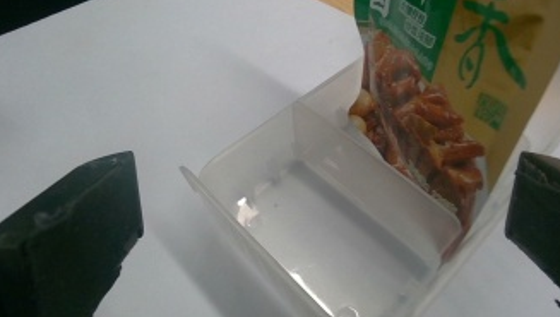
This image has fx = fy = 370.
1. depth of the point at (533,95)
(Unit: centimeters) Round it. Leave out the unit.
14
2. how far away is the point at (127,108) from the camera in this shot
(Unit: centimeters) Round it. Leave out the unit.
35
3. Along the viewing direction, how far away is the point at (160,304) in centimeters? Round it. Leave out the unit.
24
